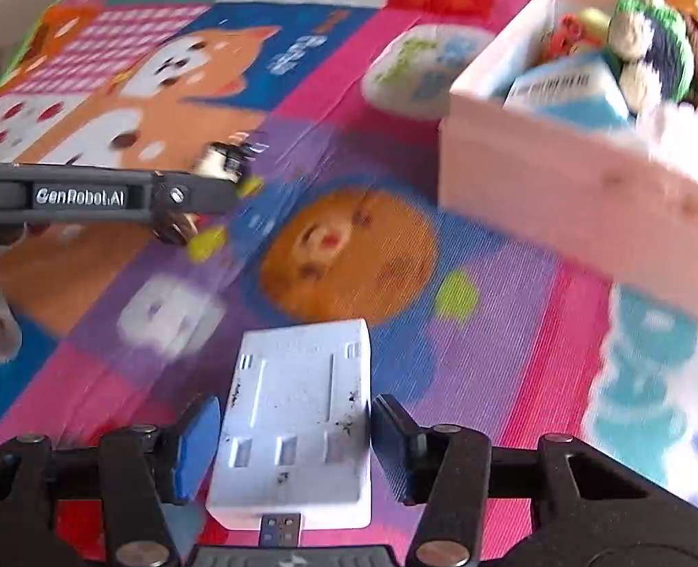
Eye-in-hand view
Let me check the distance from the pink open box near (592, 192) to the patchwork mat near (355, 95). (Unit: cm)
18.8 centimetres
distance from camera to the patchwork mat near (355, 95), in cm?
32.5 centimetres
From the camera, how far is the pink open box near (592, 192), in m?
0.187 metres
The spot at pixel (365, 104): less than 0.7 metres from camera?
yes
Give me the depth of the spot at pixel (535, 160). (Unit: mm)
194 millimetres
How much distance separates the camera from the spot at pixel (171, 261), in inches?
9.7 inches
